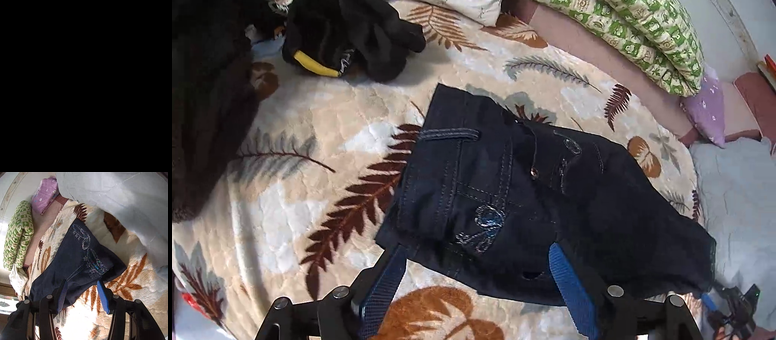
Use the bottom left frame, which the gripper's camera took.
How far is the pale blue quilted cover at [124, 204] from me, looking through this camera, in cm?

About 7.5 centimeters from the camera.

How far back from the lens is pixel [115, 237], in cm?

Estimated at 16.2 centimeters.

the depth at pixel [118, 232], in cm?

I'd say 15.8 centimeters.

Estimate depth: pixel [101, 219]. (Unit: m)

Pixel [101, 219] sits about 0.202 meters away.

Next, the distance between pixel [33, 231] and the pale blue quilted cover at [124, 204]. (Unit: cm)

That's roughly 52.1 centimeters.

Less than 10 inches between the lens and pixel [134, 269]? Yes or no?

yes

